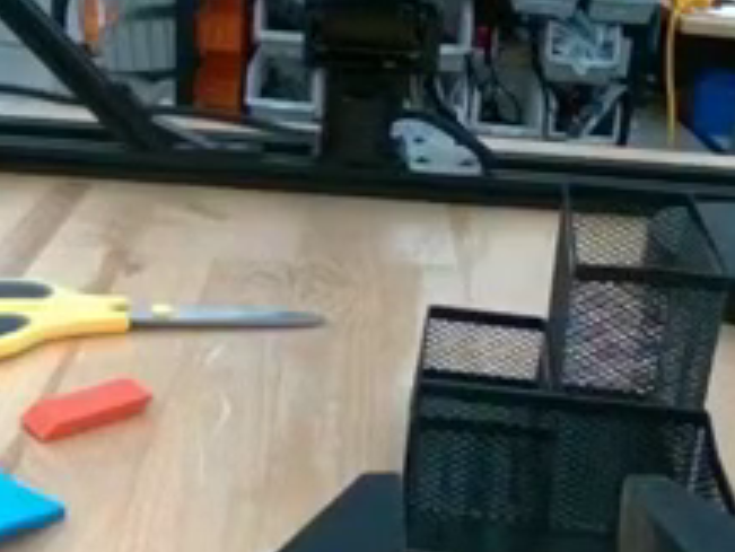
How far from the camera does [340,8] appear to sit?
0.693 m

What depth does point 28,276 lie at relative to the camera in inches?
22.41

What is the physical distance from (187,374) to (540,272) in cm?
23.5

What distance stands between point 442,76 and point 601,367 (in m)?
2.086

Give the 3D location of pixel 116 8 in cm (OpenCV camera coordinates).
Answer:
(-63.0, -67.3, 280.4)

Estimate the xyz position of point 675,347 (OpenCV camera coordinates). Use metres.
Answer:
(0.106, 0.025, 0.369)

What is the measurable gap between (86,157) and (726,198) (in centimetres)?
42.7

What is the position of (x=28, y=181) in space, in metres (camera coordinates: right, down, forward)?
(-0.219, -0.061, 0.717)

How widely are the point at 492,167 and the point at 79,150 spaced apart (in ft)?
0.910

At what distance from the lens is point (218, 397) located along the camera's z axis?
1.528 ft

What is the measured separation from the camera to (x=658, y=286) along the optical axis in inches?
14.37

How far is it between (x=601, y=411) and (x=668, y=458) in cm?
2.9

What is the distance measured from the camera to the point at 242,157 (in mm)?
726

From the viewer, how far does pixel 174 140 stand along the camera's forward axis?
2.395 ft

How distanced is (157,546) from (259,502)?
0.140 ft

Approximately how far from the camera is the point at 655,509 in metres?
0.094

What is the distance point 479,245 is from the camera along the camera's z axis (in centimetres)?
66.3

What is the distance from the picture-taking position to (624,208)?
72.9 cm
